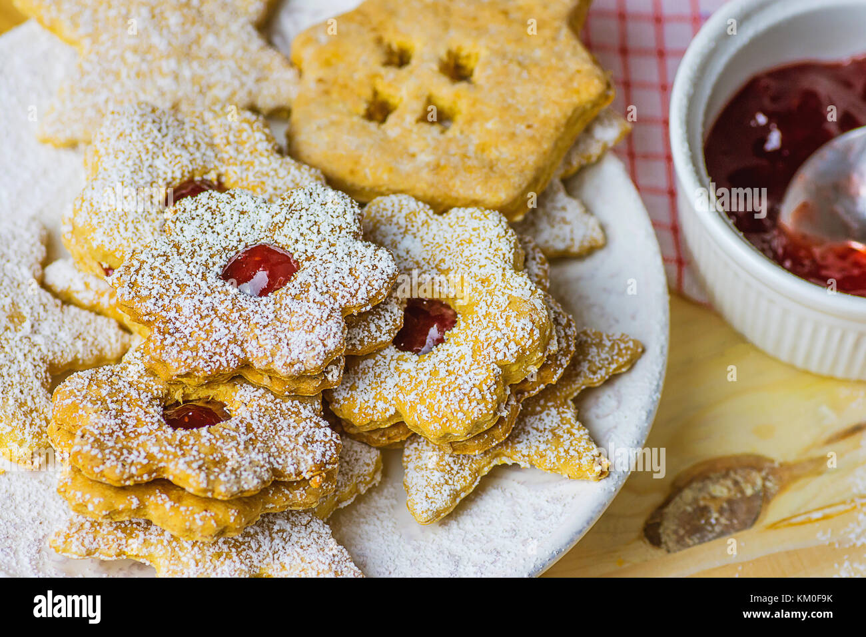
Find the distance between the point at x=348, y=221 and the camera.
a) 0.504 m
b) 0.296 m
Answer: b
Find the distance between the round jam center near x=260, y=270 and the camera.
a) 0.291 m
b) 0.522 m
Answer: a
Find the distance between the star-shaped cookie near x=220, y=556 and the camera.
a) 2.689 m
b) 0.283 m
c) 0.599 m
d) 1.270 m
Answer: b
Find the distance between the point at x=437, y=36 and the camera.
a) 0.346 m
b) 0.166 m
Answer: a
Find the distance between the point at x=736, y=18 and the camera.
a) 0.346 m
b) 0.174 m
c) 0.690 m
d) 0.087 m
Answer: a
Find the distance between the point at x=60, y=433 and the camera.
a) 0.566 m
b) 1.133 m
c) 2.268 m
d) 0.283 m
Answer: d
